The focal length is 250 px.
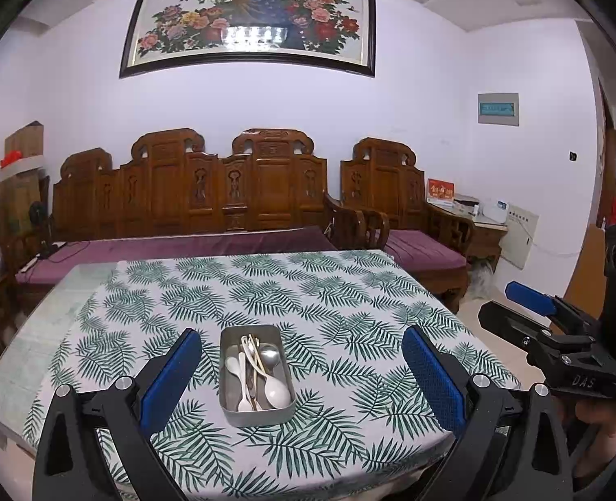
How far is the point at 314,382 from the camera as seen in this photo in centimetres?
43.4

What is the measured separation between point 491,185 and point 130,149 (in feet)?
9.08

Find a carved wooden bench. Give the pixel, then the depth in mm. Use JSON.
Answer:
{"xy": [189, 194], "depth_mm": 1427}

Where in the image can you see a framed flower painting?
(247, 23)

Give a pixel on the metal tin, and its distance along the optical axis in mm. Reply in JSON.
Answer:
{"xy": [256, 374], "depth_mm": 425}

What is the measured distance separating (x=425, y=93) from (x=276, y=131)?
1276 millimetres

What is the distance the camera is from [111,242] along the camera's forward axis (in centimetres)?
125.0

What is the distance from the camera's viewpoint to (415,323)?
24.25 inches

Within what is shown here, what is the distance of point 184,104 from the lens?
128.7 centimetres

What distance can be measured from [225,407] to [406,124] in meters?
2.01

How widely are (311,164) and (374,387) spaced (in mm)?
1432

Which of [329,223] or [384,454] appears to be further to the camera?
[329,223]

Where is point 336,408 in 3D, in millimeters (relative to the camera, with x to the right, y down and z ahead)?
(52, 279, 379)

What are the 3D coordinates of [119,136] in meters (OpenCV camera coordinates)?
(-1.284, -0.799, 1.226)

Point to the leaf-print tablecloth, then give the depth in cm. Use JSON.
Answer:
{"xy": [303, 291], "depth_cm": 74.0}

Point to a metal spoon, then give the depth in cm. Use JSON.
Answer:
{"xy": [271, 354], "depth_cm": 46.3}

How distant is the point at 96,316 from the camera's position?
502mm

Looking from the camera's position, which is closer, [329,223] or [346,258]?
[346,258]

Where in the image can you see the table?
[38,348]

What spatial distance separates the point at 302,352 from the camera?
50.9 centimetres

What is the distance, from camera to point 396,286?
31.31 inches

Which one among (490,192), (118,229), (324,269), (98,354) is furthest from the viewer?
(490,192)

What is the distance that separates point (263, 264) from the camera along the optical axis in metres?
0.88
